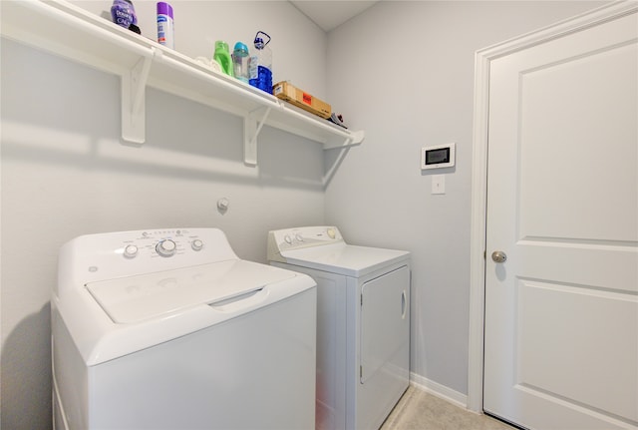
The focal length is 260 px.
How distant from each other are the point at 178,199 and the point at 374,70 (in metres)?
1.61

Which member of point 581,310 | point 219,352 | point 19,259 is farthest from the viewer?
point 581,310

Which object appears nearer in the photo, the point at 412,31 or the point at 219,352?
the point at 219,352

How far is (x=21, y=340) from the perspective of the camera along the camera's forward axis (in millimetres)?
924

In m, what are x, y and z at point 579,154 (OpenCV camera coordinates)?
(1.24, -0.29, 1.23)

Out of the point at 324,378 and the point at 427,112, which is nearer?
the point at 324,378

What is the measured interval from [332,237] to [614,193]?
1.48 m

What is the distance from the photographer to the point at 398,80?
5.90 feet

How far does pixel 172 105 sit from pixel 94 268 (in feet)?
2.77

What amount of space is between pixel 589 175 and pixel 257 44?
180 cm

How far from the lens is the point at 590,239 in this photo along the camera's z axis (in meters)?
1.21

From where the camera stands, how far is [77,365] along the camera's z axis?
58 cm

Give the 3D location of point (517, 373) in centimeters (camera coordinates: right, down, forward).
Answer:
(108, 86, 140)

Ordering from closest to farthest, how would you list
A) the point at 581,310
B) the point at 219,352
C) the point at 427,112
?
the point at 219,352 < the point at 581,310 < the point at 427,112

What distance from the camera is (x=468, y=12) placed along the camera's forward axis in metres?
1.51

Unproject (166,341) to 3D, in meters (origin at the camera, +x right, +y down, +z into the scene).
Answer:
(-0.36, 0.30, 0.61)

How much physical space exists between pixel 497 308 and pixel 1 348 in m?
2.17

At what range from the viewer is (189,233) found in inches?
45.8

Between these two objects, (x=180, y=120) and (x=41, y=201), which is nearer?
(x=41, y=201)

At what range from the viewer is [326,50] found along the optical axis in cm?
224

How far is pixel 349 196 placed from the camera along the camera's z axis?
205 centimetres

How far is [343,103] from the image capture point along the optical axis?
2.10 meters

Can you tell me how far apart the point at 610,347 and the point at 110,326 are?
75.6 inches
